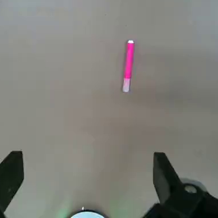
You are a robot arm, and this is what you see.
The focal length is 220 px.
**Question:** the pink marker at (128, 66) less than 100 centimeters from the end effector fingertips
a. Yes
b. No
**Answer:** a.

